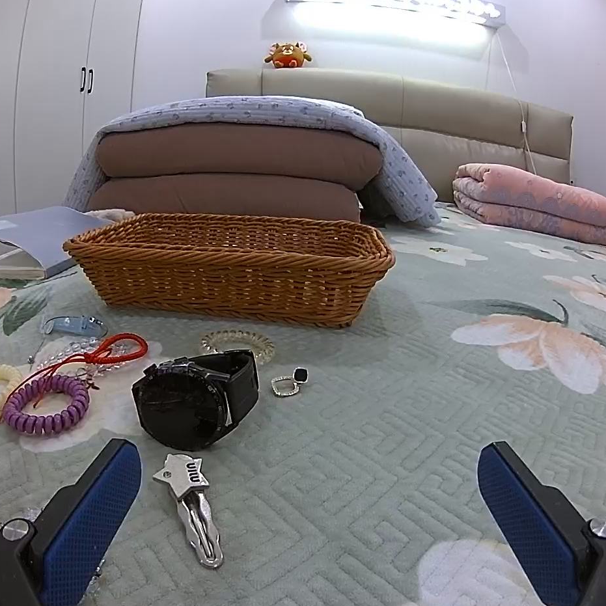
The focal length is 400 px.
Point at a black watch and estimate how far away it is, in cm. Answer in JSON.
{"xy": [197, 393], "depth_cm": 18.0}
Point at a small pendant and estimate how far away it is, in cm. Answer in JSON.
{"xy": [291, 381], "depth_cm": 24.7}
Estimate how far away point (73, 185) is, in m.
0.788
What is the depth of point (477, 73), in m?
1.678
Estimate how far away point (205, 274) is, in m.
0.302
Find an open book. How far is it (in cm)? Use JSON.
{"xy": [21, 247], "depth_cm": 40.8}
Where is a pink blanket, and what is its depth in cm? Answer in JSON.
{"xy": [536, 204], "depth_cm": 122.0}
